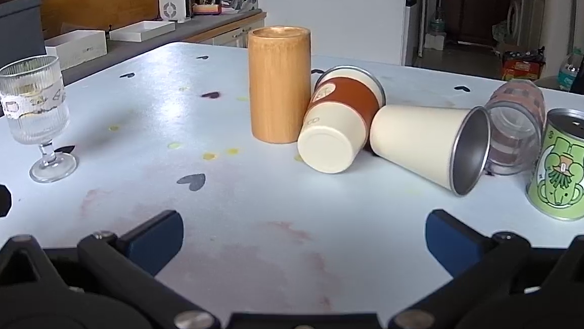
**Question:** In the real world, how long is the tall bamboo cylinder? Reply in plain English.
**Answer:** Somewhere around 13.6 cm.

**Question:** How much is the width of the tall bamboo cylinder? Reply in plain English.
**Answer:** Close to 6.9 cm.

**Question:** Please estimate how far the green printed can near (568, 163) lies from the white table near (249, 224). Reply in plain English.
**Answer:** I'd say 28.1 cm.

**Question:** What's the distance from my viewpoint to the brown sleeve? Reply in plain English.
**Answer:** Around 38.6 cm.

